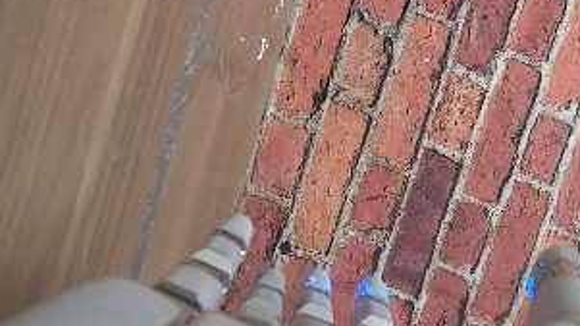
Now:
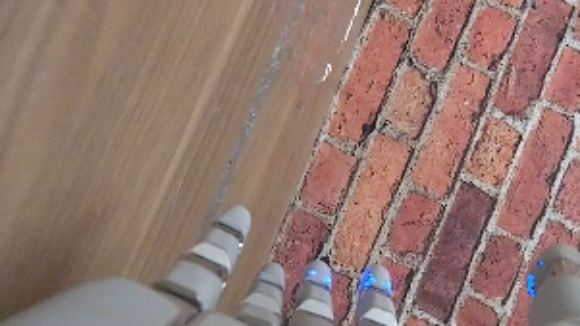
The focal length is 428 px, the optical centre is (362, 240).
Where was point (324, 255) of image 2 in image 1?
[285, 241]
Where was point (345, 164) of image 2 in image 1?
[298, 141]
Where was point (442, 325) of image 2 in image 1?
[412, 299]
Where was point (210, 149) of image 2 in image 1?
[121, 196]
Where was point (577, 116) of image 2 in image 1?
[543, 66]
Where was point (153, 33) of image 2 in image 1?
out of view
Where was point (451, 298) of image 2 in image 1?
[420, 271]
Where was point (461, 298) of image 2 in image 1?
[430, 270]
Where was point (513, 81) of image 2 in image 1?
[475, 31]
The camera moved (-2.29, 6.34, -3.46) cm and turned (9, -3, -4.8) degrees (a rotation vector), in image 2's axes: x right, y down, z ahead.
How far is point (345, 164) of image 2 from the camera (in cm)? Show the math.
Match in image 1: (298, 141)
Lens distortion: small, but non-square pixels can throw off triangulation
Depth ~ 60.7 cm
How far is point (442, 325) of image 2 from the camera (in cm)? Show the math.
Match in image 1: (412, 299)
Lens distortion: small, but non-square pixels can throw off triangulation
Depth ~ 59.6 cm
